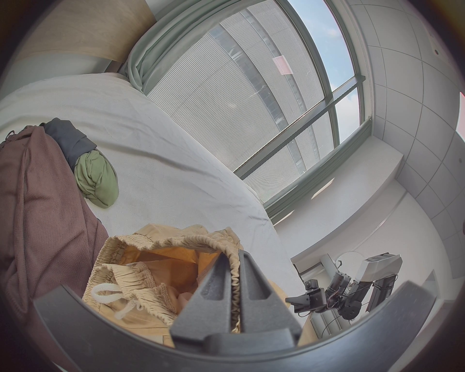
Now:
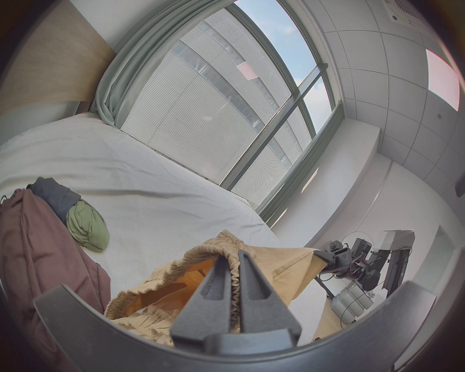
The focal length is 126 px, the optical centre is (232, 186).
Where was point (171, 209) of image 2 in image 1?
[186, 181]
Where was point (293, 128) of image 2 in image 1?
[315, 134]
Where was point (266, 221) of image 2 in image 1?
[271, 217]
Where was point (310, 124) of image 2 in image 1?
[336, 133]
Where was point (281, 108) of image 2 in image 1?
[309, 111]
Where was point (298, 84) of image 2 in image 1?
[333, 90]
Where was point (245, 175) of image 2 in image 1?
[261, 168]
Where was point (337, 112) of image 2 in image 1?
[365, 128]
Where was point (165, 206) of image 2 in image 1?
[181, 177]
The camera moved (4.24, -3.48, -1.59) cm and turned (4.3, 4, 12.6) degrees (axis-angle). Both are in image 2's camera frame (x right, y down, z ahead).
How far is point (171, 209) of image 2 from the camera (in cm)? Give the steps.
Match in image 1: (186, 181)
Lens distortion: small
Without the rotation = (186, 181) rotated by (-4.3, -4, -12.6) degrees = (177, 202)
Shift in y = 202 - 209 = -7 px, too small to triangulate
Depth by eye ~ 51.7 cm
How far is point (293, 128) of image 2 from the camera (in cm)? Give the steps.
Match in image 1: (315, 134)
Lens distortion: too large to triangulate
Depth by eye ~ 160.9 cm
